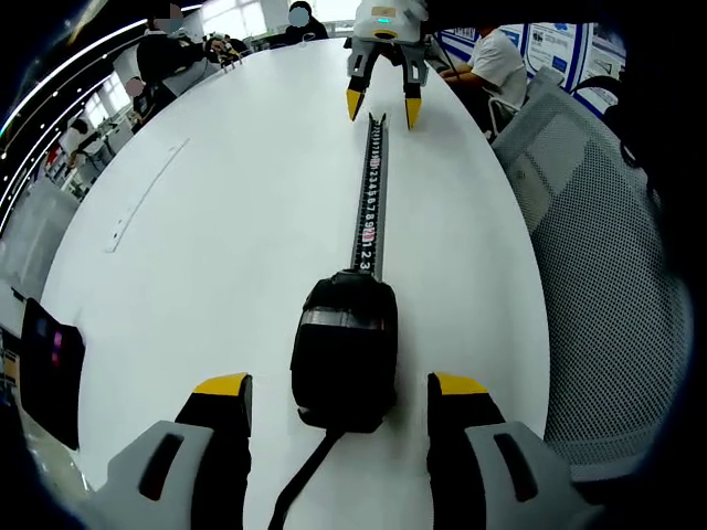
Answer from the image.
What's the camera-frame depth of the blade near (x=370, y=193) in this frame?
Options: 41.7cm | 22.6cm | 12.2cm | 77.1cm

22.6cm

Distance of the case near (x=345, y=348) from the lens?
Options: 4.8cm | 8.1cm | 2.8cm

8.1cm

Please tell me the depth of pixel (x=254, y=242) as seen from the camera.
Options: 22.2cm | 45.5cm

22.2cm

